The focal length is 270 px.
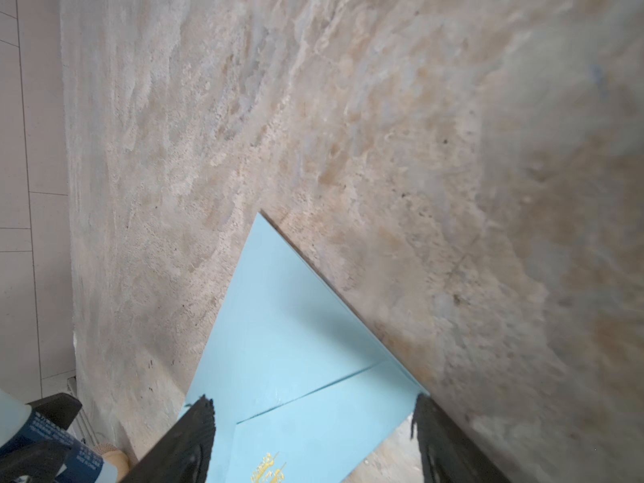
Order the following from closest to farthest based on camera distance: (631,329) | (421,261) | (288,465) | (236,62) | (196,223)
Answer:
(631,329), (421,261), (288,465), (236,62), (196,223)

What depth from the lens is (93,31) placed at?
0.322 metres

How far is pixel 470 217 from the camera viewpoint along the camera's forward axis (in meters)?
0.086

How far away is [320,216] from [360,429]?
86mm

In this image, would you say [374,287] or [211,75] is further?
[211,75]

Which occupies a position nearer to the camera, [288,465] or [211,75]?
[288,465]

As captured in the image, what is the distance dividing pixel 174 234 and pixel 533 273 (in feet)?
0.729

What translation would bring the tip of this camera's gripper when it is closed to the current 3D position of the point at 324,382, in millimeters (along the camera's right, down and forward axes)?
(5, 4, 30)

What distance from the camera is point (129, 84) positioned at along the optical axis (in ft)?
0.854

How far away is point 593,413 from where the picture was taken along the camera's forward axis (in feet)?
0.225

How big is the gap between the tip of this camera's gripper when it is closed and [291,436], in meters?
0.057

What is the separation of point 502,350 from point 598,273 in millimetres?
30

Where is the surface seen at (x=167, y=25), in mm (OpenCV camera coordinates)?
(-115, -149, 209)

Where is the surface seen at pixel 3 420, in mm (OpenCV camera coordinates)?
(-156, 82, 121)

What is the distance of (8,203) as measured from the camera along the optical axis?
1.462 ft

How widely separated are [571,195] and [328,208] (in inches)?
3.05

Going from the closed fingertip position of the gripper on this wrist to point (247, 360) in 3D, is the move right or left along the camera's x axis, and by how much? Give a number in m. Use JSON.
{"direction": "left", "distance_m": 0.040}

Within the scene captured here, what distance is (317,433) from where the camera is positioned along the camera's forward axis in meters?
0.123

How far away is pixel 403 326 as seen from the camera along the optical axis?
99 millimetres

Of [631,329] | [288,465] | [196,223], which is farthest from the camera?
[196,223]

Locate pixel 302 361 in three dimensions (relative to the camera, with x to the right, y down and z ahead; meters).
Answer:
(-0.010, 0.055, 0.128)

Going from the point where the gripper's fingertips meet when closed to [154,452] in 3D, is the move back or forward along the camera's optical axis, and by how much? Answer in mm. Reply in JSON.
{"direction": "back", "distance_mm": 25}

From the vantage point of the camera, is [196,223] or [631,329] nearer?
[631,329]

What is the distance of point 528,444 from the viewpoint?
0.076 metres

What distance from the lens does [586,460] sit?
2.71 inches

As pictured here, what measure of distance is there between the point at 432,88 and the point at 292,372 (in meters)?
0.126

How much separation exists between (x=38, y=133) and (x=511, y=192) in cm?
68.7
